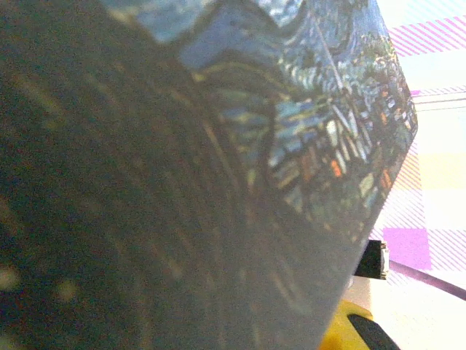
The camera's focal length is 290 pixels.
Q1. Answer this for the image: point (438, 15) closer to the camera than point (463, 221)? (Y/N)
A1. Y

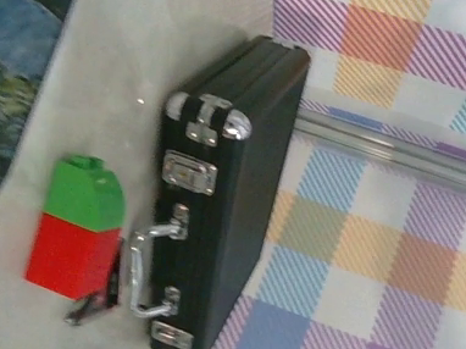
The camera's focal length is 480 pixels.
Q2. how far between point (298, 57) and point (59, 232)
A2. About 30.1cm apart.

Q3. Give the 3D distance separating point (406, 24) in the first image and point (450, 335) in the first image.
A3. That's roughly 59.9cm.

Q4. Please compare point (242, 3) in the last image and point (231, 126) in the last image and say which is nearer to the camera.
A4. I'd say point (231, 126) in the last image.

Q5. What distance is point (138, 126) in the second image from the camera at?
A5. That's 33.4cm.

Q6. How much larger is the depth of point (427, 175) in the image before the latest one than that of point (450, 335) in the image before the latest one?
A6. Looks like 9.0cm.

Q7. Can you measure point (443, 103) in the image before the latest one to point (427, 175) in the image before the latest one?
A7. About 17.2cm.

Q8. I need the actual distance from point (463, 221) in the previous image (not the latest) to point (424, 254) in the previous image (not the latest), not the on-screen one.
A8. Roughly 10.7cm.

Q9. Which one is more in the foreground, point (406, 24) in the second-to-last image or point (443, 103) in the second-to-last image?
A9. The nearer one is point (406, 24) in the second-to-last image.

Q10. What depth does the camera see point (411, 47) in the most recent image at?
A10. I'd estimate 57.4cm.

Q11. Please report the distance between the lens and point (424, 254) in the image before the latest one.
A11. It's about 61.6cm away.

